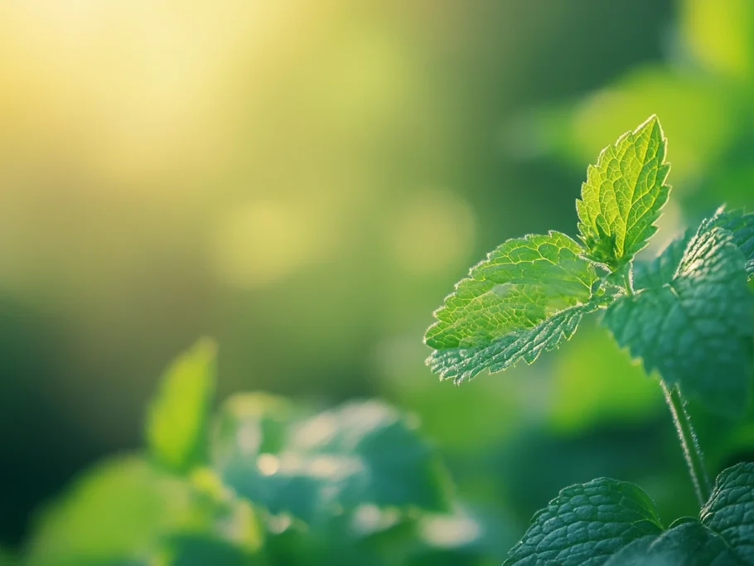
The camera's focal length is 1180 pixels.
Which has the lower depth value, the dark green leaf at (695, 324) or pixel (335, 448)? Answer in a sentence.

In this photo, of the dark green leaf at (695, 324) and pixel (335, 448), the one closer to the camera is the dark green leaf at (695, 324).

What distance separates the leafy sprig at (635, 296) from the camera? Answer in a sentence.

Along the camera's viewing axis, the leafy sprig at (635, 296) is 22.3 cm out.

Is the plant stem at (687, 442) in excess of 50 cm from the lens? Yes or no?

no

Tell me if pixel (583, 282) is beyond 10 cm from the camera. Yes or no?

yes

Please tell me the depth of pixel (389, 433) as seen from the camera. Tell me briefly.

In camera coordinates, pixel (389, 433) has a depth of 32.8 cm.

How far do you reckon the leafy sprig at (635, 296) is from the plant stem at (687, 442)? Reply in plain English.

Straight-line distance, the leafy sprig at (635, 296) to the plant stem at (687, 442): 3.8 cm.

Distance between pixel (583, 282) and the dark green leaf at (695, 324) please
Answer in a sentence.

The 3D distance between pixel (583, 282) and the dark green leaf at (695, 324) comes to 4.4 cm.

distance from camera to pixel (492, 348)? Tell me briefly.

Along the camera's viewing axis, pixel (492, 348) is 23.7 cm out.

